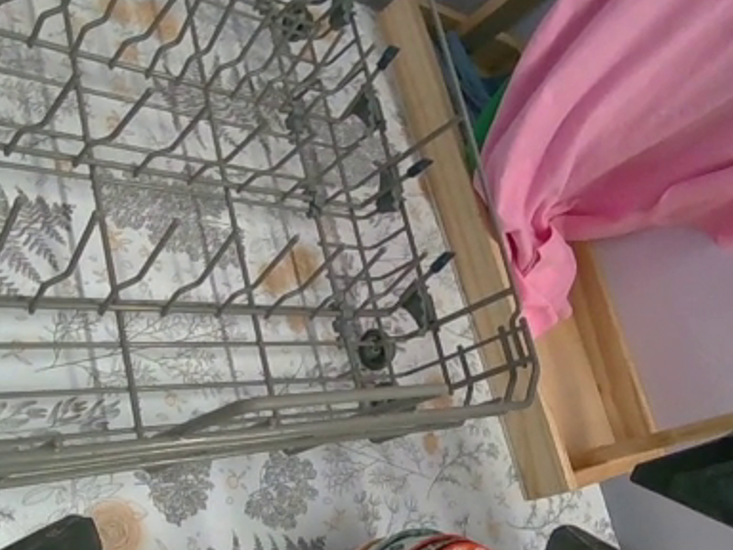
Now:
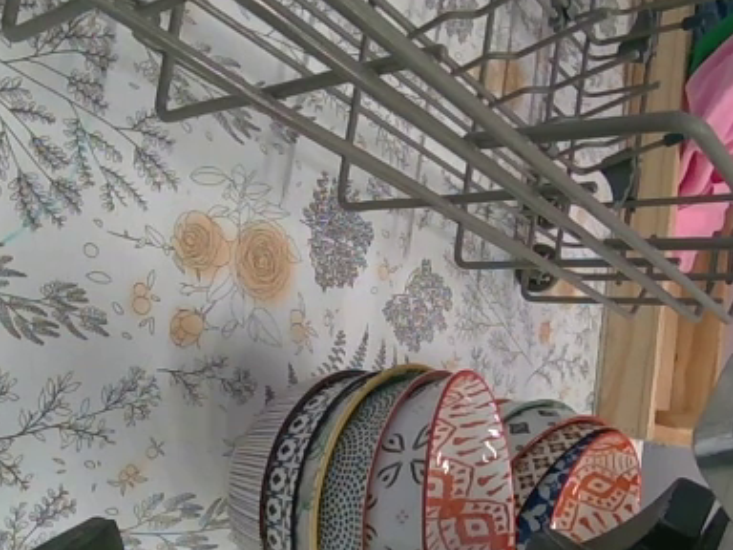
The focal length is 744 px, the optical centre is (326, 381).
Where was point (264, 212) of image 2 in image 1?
[98, 495]
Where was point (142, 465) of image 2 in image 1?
out of view
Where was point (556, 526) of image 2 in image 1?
on the gripper
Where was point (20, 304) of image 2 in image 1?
out of view
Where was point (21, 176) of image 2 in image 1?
out of view
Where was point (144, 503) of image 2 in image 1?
out of view
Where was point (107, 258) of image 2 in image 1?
out of view
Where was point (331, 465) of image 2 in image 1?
out of view
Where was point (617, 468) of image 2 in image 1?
out of view
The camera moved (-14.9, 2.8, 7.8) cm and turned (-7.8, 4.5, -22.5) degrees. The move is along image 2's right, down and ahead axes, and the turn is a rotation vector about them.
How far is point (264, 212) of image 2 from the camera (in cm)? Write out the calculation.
Same point in image 1: (98, 495)
Lens distortion: small
Corrected for the turn = (98, 495) rotated by (7.8, -4.5, 22.5) degrees = (27, 288)
Disparity in x = 27 - 264 = -237 px
Pixels from centre = 27 - 326 = -299 px
Depth = (focal length · move right - pixels from centre · move ahead) / disparity = (744 · (-14.9) - (-299) · 7.8) / (-237) = (-11085.6 - (-2332.2)) / (-237) = -8753.4 / (-237) = 36.9 cm
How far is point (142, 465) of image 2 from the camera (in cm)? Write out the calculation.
Same point in image 1: out of view, so can't triangulate
Depth ≈ 32.4 cm
